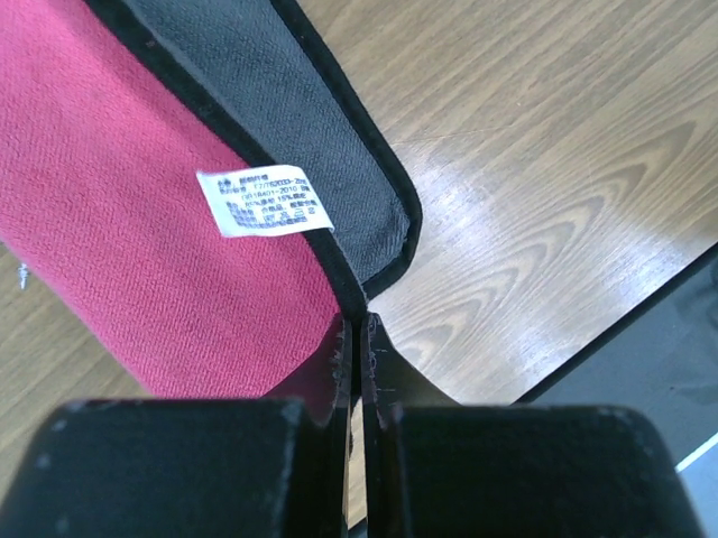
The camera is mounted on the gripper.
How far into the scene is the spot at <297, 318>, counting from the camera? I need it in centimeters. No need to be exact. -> 18 cm
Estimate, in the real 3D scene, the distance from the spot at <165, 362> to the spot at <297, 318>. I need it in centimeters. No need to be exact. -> 6 cm
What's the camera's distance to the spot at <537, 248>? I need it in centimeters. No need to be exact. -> 24 cm
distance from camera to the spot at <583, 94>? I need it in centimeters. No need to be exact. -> 22 cm
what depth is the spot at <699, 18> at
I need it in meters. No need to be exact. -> 0.22 m
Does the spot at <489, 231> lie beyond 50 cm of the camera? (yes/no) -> no
